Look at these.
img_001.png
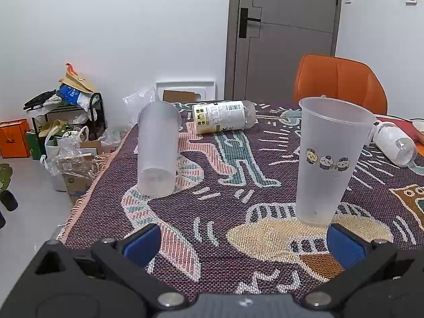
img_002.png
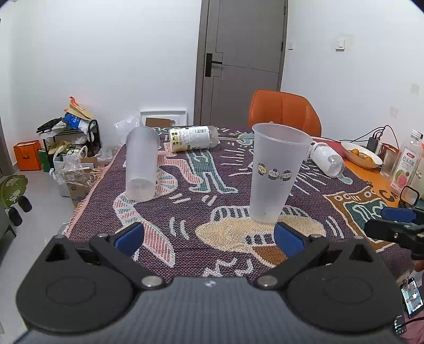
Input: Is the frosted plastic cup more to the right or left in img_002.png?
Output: right
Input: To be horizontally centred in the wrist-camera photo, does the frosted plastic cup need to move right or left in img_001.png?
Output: left
